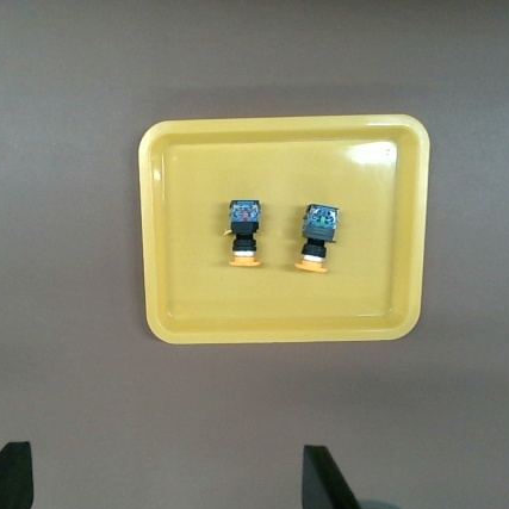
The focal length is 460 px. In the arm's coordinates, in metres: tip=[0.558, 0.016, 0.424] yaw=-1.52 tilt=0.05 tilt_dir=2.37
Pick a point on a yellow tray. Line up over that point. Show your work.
Yellow tray: pixel (199, 286)
Spot straight below the gripper: (203, 284)
Offset right in the image ≈ -0.004 m
Offset up in the image ≈ -0.003 m
Image right, in the arm's axes = (cos(yaw), sin(yaw)) = (cos(-1.52), sin(-1.52)) = (0.051, -0.999)
Image up, in the arm's axes = (-sin(yaw), cos(yaw)) = (0.999, 0.051)
Move = offset right × image right + offset up × image up = -0.004 × (0.051, -0.999) + (-0.003) × (0.999, 0.051) = (-0.003, 0.004) m
Goal = tip + move = (0.558, 0.016) + (-0.003, 0.004) = (0.555, 0.020) m
Distance to move = √((-0.003)² + 0.004²) = 0.005 m
Already lined up (within 0.02 m)? 0.005 < 0.02, so yes
